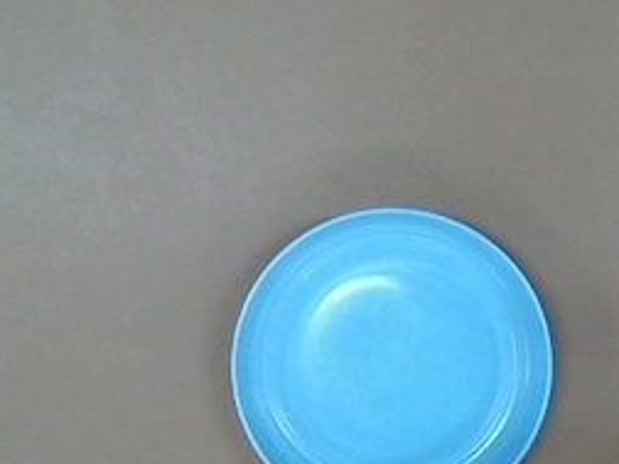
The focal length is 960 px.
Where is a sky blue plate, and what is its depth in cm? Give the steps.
Location: (394, 369)
Edges: (232, 367), (553, 367)
Size in the image = 553 − 232 = 321 px
True size ≈ 20.1 cm
Distance from the camera = focal length × true size / size in the image = 960 × 20.1 / 321 = 60.1 cm
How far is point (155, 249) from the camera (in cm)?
60.3
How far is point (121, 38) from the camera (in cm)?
58.3
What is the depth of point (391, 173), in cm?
60.1
